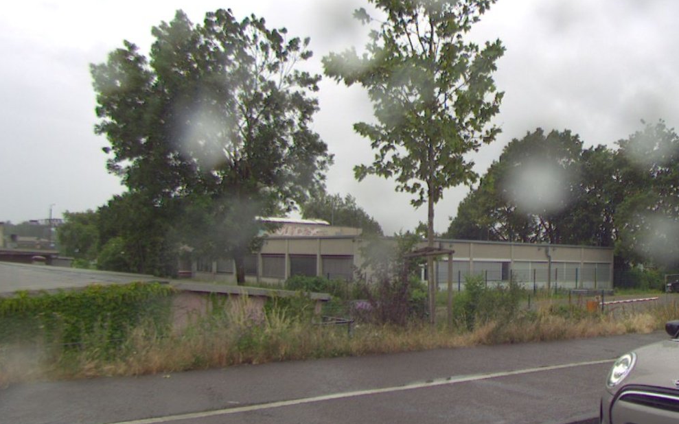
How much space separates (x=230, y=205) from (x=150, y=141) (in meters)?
4.41

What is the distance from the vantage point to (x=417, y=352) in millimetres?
9861

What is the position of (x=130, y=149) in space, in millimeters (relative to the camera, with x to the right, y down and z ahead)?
(-9648, -2746, 33811)

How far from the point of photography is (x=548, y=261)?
57769 mm

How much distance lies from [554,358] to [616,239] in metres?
66.0

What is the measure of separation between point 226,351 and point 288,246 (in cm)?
4603

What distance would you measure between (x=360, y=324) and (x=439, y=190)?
3.06m

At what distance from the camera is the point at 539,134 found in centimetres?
7322

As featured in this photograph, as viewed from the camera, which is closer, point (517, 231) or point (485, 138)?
point (485, 138)

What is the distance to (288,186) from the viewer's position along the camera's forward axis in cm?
4173

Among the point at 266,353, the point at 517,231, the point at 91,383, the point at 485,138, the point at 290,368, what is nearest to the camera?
the point at 91,383

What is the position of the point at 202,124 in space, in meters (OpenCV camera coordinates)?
(-6.46, -3.98, 34.38)

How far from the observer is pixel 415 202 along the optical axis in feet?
42.3

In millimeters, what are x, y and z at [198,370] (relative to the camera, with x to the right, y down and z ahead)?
(-1642, 1817, 8225)

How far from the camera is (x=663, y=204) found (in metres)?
58.8

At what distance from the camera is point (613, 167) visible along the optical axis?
66949mm

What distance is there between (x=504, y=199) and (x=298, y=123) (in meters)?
41.4

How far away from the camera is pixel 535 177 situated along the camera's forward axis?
236 ft

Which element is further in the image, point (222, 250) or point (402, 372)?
point (222, 250)

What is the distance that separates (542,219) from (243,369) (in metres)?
71.8

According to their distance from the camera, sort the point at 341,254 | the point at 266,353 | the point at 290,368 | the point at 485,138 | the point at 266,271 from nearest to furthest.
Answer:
the point at 290,368 < the point at 266,353 < the point at 485,138 < the point at 341,254 < the point at 266,271

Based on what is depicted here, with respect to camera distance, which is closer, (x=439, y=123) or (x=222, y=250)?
(x=439, y=123)

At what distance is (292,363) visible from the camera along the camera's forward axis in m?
8.81
